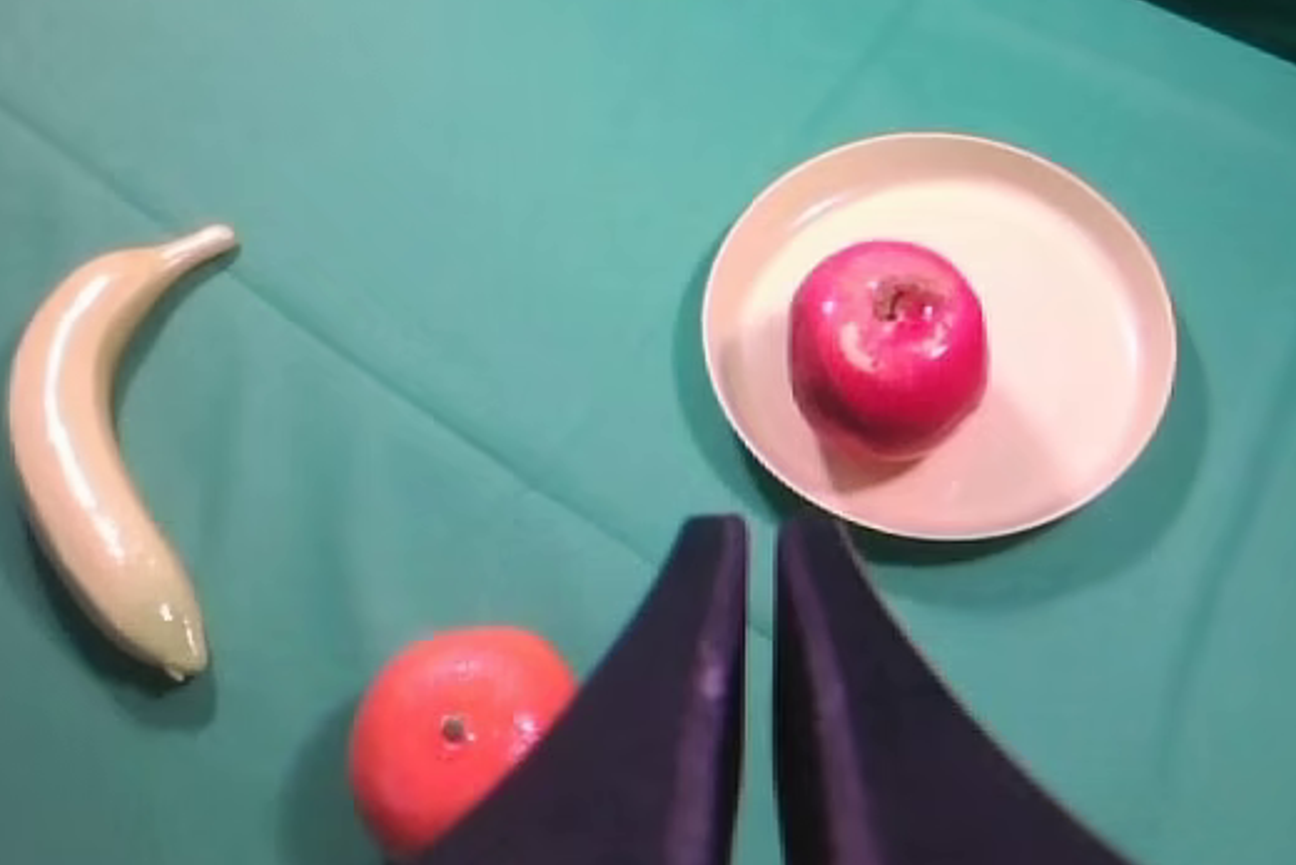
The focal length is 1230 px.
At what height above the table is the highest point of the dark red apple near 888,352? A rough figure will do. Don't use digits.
seventy-four millimetres
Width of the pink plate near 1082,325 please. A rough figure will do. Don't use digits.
one hundred eighty-five millimetres
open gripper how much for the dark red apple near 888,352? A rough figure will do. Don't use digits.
seventy millimetres
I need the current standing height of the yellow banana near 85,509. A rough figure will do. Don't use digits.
thirty-six millimetres
